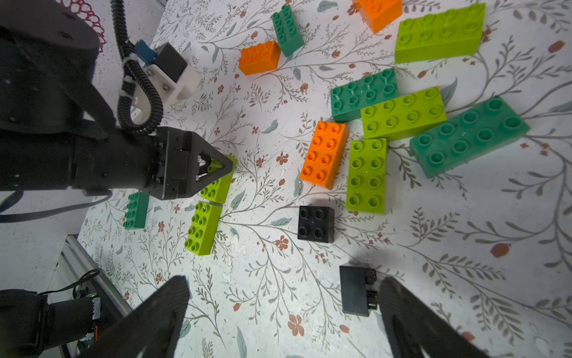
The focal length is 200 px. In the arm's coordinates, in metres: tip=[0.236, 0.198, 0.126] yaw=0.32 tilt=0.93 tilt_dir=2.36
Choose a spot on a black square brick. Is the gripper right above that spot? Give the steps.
Black square brick: at (355, 290)
Where the gripper would land: (338, 274)
Error right in the picture ≈ 0.013 m
Error up in the picture ≈ -0.009 m
Picture right, in the arm's axes = (cos(yaw), sin(yaw)) = (cos(0.32), sin(0.32)) = (0.949, 0.315)
Picture up, in the arm's axes = (-sin(yaw), cos(yaw)) = (-0.315, 0.949)
Move = error right × picture right + error up × picture up = 0.013 × (0.949, 0.315) + (-0.009) × (-0.315, 0.949) = (0.015, -0.004) m
Target = tip + move = (0.236, 0.198) + (0.015, -0.004) = (0.251, 0.194) m
Distance to move = √(0.015² + (-0.004)²) = 0.016 m
Lined up (within 0.02 m)? 0.016 < 0.02, so yes
